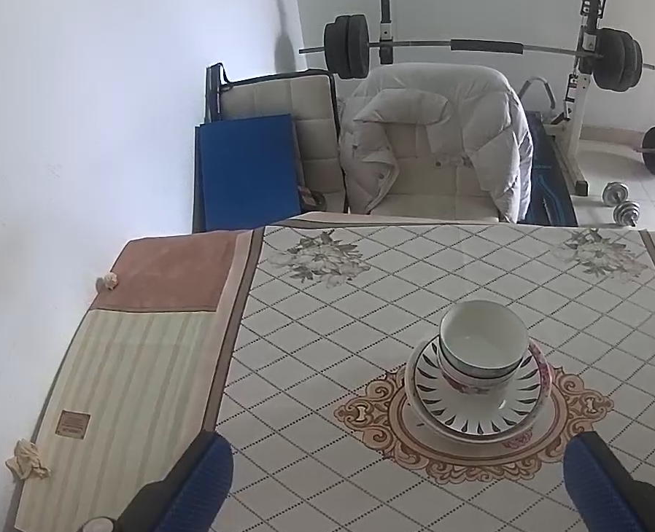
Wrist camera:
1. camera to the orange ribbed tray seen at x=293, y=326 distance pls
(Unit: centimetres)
Not in this picture.
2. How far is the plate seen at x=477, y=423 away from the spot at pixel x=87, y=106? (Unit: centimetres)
96.4
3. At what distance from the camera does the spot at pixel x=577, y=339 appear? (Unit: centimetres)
63.3
